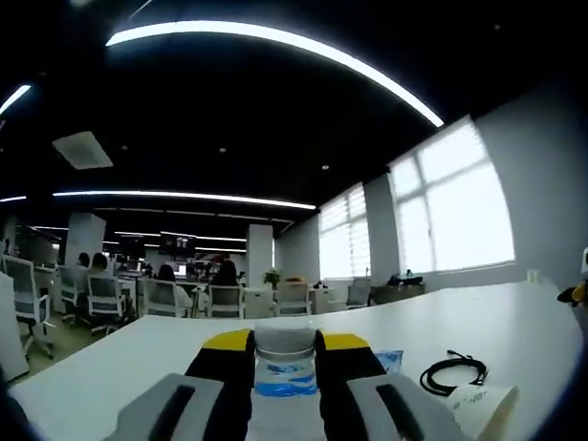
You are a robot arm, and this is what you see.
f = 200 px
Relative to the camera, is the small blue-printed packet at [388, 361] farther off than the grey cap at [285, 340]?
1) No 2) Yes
2
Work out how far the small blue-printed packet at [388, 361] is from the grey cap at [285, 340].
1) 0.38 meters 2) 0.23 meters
1
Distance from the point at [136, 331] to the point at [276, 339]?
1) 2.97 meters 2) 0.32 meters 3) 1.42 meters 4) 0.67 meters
4
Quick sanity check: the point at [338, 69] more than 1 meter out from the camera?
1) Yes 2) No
1
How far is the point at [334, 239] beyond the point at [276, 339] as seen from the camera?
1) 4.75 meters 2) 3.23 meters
1
